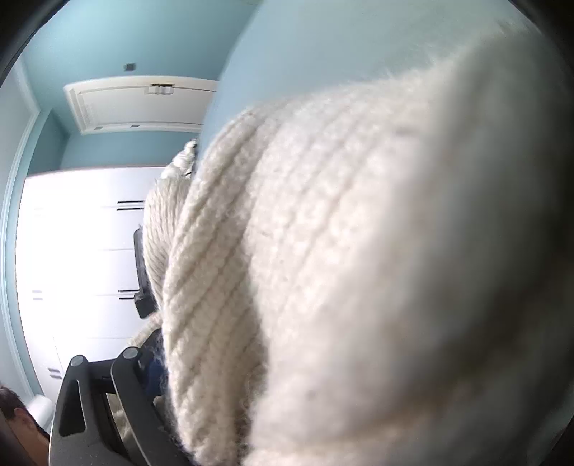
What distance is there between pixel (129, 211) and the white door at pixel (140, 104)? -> 124 centimeters
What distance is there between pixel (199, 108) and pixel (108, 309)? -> 215 centimeters
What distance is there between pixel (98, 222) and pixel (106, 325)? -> 84 centimeters
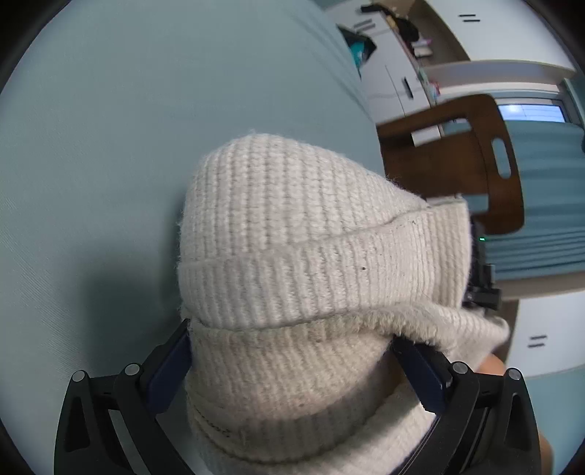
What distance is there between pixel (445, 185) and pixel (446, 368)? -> 65 centimeters
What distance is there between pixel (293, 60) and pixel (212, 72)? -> 19 centimeters
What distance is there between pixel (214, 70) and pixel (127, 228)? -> 16 centimeters
